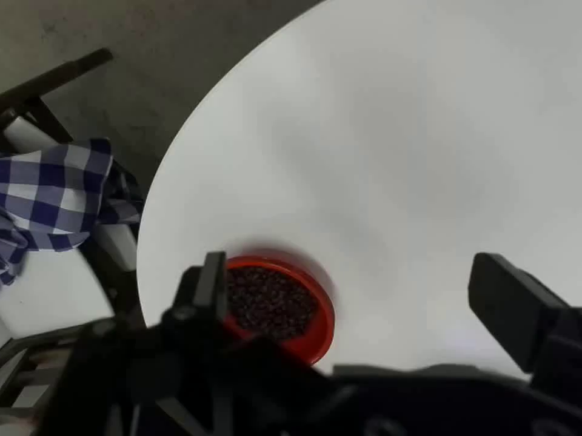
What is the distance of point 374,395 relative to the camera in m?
0.09

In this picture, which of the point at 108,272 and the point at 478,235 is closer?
the point at 478,235

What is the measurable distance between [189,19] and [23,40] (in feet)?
1.75

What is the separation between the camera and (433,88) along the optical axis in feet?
1.36

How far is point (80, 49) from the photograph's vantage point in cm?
124.8

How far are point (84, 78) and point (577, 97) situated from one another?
127.9 cm

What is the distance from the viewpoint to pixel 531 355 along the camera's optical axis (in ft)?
0.43

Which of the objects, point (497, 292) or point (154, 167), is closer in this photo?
point (497, 292)

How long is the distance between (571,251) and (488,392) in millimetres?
449

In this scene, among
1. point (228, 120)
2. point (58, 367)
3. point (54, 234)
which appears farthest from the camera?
point (58, 367)

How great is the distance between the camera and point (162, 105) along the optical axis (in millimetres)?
1285

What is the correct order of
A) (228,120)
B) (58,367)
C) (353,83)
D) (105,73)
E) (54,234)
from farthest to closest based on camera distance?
1. (105,73)
2. (58,367)
3. (54,234)
4. (228,120)
5. (353,83)

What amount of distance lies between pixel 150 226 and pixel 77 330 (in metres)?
0.61

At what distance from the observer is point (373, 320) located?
569 millimetres

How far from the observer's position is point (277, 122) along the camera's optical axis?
18.13 inches

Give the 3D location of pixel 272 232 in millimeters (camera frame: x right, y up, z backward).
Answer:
(-23, -18, -534)

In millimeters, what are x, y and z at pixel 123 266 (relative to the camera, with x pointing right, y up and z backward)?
(-402, -116, -1042)

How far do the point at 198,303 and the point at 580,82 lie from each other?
405 mm

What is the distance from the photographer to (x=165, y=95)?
1271mm

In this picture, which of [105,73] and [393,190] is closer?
[393,190]

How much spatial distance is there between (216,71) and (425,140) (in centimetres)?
89.1

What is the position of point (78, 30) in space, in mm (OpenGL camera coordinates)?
(-600, 531, -1223)

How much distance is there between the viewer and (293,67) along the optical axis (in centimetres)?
42.7
